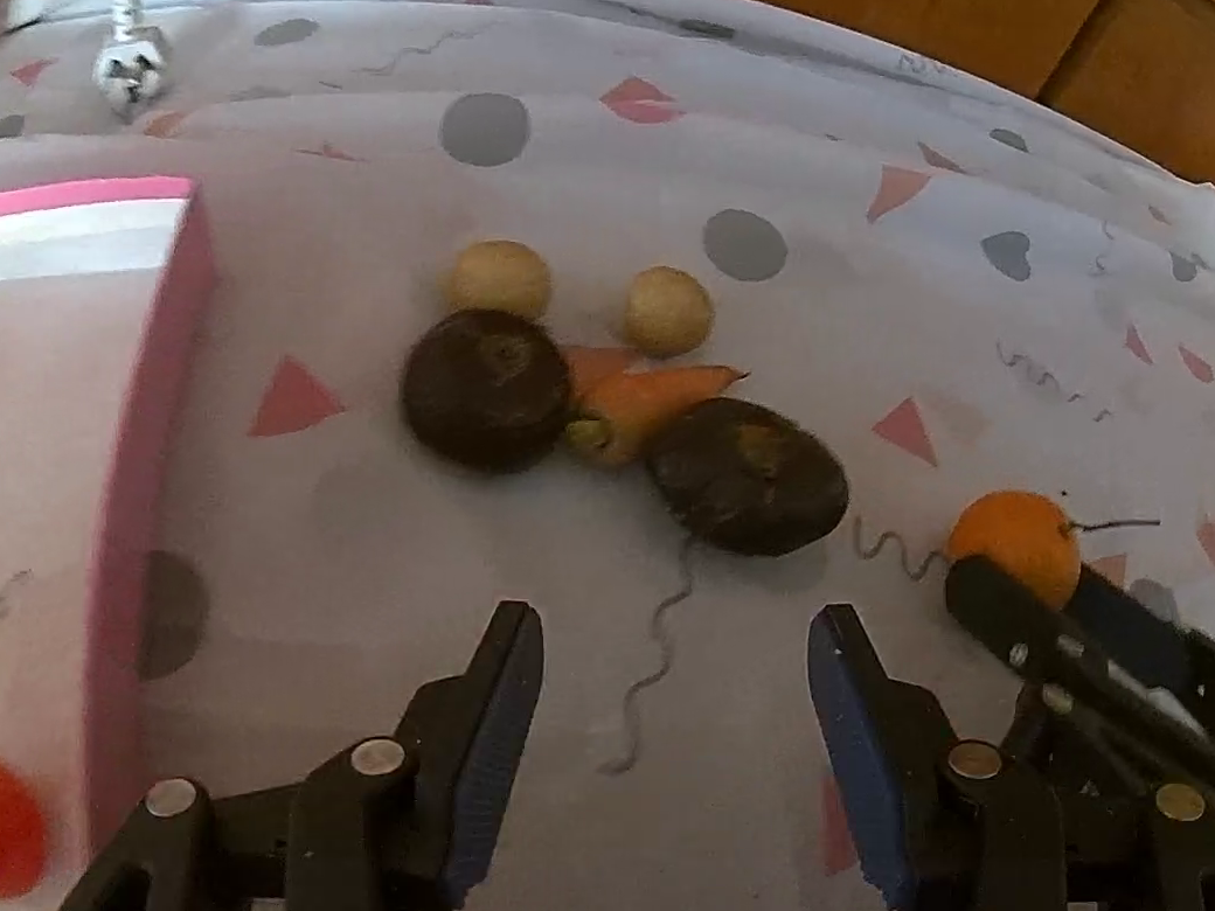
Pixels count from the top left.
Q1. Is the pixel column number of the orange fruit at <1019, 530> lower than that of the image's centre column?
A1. no

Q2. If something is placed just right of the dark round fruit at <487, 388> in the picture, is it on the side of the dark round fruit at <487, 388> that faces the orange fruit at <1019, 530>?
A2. yes

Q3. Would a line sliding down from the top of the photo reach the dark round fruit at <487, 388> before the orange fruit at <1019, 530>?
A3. yes

